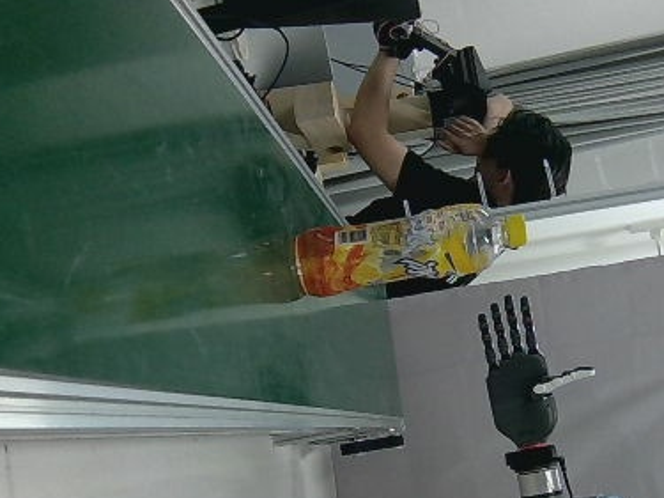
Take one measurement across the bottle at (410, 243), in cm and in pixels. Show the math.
Actual size ~ 5.7 cm
Edge pixels: (406, 217), (415, 275)
Size in the image = sqrt((415 - 406)**2 + (275 - 217)**2) = 59 px
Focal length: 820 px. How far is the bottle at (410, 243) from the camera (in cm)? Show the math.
Depth = focal length * actual size / size in the image = 820 * 5.7 / 59 = 79.2 cm
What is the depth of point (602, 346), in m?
1.734
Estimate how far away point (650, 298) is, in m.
1.730
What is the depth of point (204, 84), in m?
0.554
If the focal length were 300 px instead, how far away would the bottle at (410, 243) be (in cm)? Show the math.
Depth = focal length * actual size / size in the image = 300 * 5.7 / 59 = 29.0 cm
